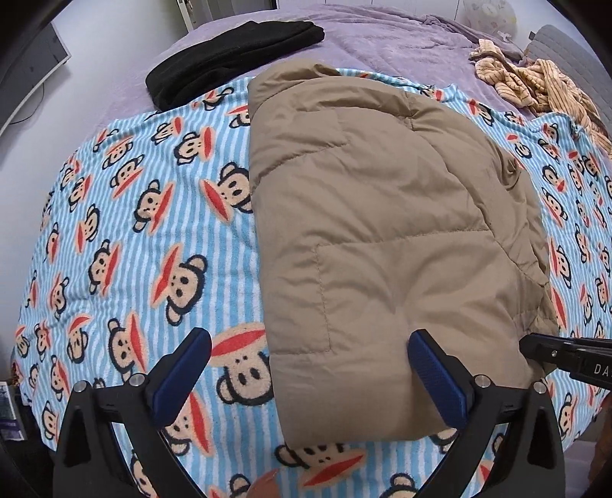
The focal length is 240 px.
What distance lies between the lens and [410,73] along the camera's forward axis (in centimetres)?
39.0

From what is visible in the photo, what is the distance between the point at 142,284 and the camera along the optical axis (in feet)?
0.766

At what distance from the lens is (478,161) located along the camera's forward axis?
0.151 m

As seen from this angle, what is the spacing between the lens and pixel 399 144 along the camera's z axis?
0.485ft

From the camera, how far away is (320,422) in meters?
0.118

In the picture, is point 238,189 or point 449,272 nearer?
point 449,272

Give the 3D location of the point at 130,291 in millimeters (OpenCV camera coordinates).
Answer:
(-220, 36, 230)

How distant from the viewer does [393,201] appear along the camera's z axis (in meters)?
0.142

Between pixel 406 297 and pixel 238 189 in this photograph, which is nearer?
pixel 406 297

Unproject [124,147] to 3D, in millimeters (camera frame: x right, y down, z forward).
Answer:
(-364, -226, 320)

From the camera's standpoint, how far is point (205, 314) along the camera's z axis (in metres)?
0.217

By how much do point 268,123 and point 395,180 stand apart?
11.8cm

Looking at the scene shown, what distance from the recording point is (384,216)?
0.460 ft

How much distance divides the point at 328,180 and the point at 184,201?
0.205m

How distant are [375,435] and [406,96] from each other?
27.1cm

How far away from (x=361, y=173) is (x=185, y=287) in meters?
0.206

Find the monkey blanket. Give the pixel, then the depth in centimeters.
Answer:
(126, 215), 26.6 centimeters

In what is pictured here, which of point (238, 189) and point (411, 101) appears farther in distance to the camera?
point (238, 189)
